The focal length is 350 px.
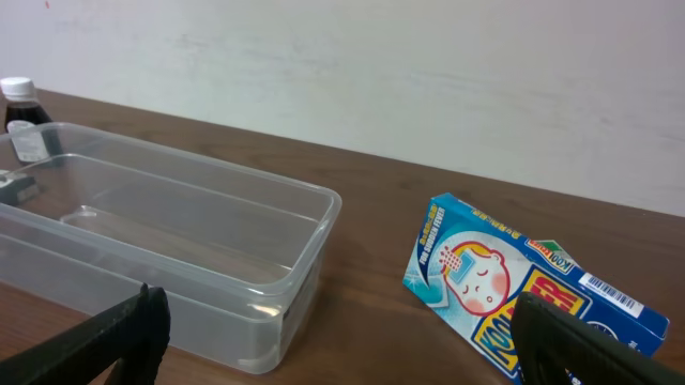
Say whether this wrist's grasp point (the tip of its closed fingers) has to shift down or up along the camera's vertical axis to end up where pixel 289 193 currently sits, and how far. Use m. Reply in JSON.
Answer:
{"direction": "up", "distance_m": 0.033}

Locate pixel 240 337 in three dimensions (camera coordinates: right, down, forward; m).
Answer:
(-0.065, 0.096, 0.228)

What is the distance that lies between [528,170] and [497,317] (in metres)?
0.39

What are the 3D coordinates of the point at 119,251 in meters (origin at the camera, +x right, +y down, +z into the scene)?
(-0.135, 0.037, 0.211)

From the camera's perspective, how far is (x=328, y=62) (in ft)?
1.83

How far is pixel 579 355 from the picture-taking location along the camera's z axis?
7.0 cm

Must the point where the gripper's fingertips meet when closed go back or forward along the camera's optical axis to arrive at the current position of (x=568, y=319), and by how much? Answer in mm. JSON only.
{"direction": "back", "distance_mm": 19}

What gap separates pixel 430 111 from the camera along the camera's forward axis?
1.853 ft

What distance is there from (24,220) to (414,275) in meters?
0.30

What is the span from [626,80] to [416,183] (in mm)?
327

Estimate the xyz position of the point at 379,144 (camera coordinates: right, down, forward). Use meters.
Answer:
(0.070, -0.081, 0.608)

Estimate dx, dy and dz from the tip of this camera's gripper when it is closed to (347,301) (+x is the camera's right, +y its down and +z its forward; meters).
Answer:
(0.008, 0.067, 0.227)

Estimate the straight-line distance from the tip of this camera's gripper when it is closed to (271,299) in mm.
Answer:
112

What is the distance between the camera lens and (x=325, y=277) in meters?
0.34

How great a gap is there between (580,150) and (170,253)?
0.60 metres

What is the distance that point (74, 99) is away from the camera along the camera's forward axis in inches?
26.72

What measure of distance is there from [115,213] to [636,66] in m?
0.70

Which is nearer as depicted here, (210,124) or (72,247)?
(72,247)

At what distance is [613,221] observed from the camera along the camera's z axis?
1.687 ft

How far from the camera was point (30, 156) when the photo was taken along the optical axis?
1.069ft

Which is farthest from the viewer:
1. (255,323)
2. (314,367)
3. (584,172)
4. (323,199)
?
(584,172)

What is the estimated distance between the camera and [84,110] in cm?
63.7

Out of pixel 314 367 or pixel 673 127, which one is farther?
pixel 673 127

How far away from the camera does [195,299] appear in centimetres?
21.6

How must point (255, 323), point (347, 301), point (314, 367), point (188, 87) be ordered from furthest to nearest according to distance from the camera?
point (188, 87)
point (347, 301)
point (314, 367)
point (255, 323)

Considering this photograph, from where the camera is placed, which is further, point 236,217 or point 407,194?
point 407,194

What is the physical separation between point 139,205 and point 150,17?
40.0 cm
